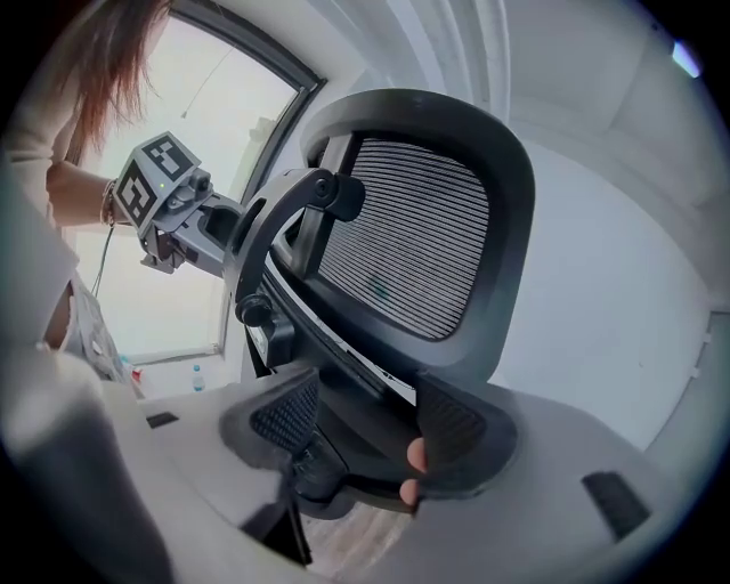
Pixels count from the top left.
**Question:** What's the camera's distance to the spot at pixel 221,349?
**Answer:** 82.7 centimetres

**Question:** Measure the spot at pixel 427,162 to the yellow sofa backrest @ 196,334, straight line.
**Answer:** No yellow sofa backrest in this image

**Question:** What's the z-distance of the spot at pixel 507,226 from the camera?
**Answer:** 8.4 centimetres

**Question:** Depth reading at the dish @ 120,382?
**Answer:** Dish not visible

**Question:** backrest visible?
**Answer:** Yes

